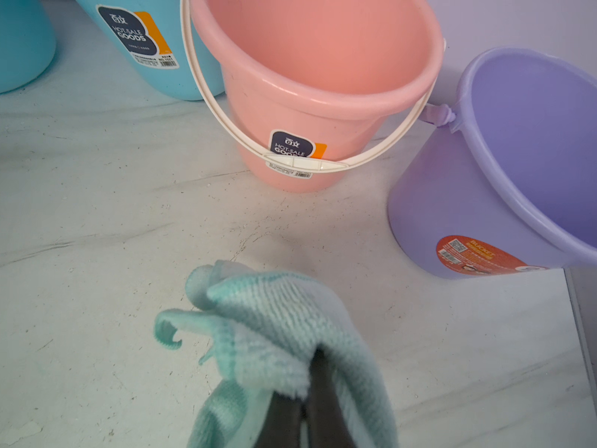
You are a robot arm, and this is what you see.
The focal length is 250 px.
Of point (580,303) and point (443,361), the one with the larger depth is point (580,303).
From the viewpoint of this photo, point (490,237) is 0.21 m away.
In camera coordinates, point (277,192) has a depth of 0.35 m.
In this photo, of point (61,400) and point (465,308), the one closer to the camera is point (61,400).
